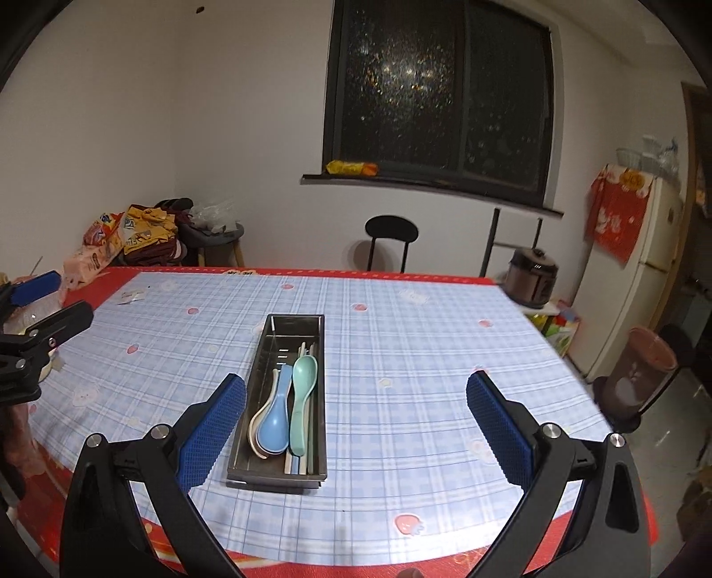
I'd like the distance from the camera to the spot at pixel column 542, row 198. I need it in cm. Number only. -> 140.1
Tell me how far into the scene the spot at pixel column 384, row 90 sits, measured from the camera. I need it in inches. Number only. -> 44.9
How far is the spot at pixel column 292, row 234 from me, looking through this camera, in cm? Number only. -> 139.4
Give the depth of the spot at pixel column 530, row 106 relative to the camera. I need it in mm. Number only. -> 1135
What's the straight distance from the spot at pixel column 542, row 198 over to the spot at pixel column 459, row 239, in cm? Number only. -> 72.1
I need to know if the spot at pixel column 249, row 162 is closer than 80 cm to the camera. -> no
